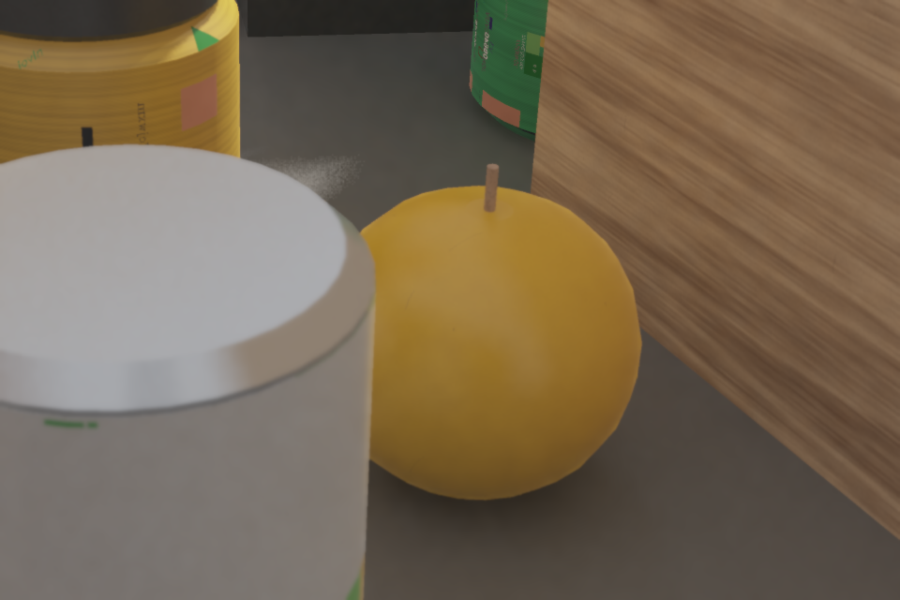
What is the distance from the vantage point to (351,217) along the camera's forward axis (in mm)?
484

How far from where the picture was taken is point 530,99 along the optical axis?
1.716 feet

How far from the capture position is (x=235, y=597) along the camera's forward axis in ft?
0.690

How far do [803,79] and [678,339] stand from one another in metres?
0.088

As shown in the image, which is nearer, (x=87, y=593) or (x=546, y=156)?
(x=87, y=593)

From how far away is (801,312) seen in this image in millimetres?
381

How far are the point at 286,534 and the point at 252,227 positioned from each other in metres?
0.041

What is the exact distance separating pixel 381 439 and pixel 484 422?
0.025 meters

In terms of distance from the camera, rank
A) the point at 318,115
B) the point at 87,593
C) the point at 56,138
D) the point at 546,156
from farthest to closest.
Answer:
the point at 318,115
the point at 546,156
the point at 56,138
the point at 87,593

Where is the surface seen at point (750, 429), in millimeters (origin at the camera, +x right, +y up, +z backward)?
(73, -32, -402)

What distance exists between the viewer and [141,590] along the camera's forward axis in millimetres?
204

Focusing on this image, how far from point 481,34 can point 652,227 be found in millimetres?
135

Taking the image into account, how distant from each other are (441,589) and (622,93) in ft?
0.478

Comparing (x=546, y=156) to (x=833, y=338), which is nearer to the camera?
(x=833, y=338)

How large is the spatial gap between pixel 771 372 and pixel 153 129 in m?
0.156

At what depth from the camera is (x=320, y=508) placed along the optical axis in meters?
0.215

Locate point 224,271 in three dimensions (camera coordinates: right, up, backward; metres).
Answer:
(-0.029, 0.004, -0.211)

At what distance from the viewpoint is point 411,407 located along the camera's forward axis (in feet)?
1.108

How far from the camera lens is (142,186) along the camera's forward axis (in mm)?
229

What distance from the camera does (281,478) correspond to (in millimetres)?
206

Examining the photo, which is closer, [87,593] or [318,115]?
[87,593]

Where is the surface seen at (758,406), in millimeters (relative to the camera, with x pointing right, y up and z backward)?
(75, -26, -403)

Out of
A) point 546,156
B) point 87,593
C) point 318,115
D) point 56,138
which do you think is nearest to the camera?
point 87,593
